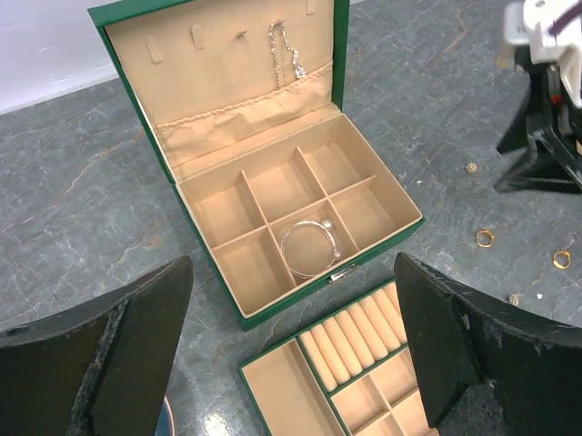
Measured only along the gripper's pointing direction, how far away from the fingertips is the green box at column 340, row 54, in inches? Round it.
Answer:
12
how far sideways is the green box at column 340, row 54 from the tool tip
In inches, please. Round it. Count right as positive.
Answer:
2
